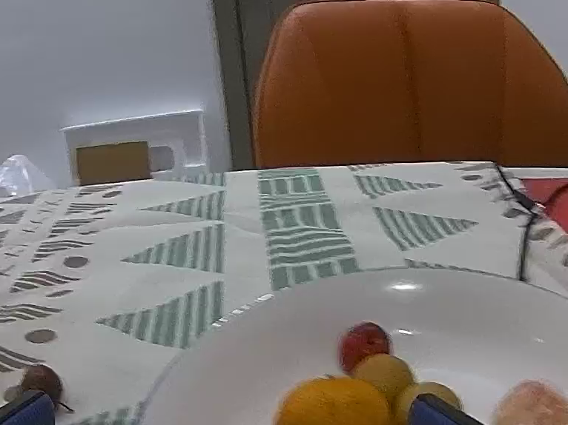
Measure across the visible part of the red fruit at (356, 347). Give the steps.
True span ≈ 2.3 cm
Edge pixels: (339, 356), (386, 332)
Span in the image = √((386 - 339)² + (356 - 332)²) = 53 px
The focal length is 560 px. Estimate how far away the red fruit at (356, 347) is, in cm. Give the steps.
Depth = focal length · true span / span in the image = 560 · 2.3 / 53 = 24.3 cm
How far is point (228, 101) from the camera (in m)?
1.645
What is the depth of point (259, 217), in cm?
41.3
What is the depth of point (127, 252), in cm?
39.6
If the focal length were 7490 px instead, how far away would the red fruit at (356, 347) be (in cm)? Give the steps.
Depth = focal length · true span / span in the image = 7490 · 2.3 / 53 = 325.0 cm
